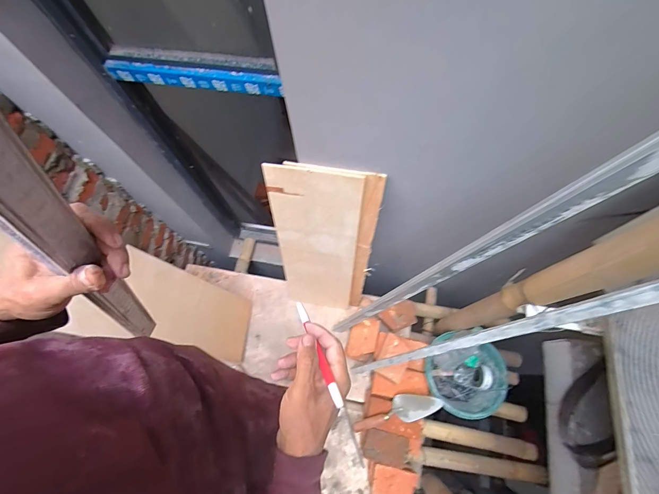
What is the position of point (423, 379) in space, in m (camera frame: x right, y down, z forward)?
(0.330, 0.466, 1.101)

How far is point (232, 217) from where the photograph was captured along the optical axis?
1.436 m

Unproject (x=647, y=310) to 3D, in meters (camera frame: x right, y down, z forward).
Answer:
(0.509, 0.102, 0.502)

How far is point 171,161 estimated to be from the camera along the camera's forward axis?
98.4 cm

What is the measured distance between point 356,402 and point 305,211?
77.3 cm

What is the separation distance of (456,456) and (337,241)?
0.890 meters

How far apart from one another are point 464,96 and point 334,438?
1.143 metres

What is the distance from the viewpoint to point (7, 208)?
0.175m

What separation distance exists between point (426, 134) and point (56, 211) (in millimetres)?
649

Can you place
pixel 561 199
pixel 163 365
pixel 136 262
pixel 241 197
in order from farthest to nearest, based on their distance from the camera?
pixel 241 197
pixel 136 262
pixel 561 199
pixel 163 365

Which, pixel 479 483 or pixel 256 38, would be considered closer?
pixel 256 38

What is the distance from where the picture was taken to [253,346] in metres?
1.248

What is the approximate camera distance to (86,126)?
2.342 ft

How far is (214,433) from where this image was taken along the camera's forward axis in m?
0.313

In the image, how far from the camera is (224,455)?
31.3cm

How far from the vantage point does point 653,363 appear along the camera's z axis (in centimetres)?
48.1

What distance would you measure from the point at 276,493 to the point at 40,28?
2.678 feet

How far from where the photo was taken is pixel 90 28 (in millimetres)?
585

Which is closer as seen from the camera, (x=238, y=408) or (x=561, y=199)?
(x=238, y=408)

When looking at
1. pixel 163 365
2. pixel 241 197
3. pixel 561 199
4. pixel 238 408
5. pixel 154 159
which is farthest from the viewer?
pixel 241 197

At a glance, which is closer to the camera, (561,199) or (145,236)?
(561,199)

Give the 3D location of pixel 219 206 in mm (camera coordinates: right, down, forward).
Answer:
(-443, -163, 1263)

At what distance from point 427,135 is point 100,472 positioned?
0.712m
